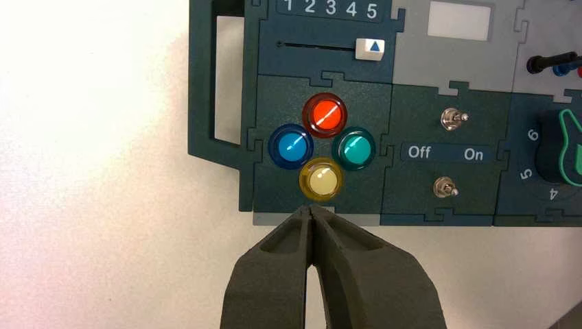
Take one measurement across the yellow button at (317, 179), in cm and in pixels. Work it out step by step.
Physical size ≈ 3.0 cm
Edges: (298, 179), (342, 179)
Apparent size = 342 − 298 = 44 px
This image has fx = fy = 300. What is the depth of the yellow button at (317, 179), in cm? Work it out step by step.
Depth = focal length × physical size / apparent size = 300 × 3.0 / 44 = 20.5 cm
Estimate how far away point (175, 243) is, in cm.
29.6
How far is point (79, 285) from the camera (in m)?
0.29
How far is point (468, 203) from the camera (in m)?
0.22
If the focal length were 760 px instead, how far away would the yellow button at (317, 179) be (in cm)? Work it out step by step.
Depth = focal length × physical size / apparent size = 760 × 3.0 / 44 = 51.8 cm
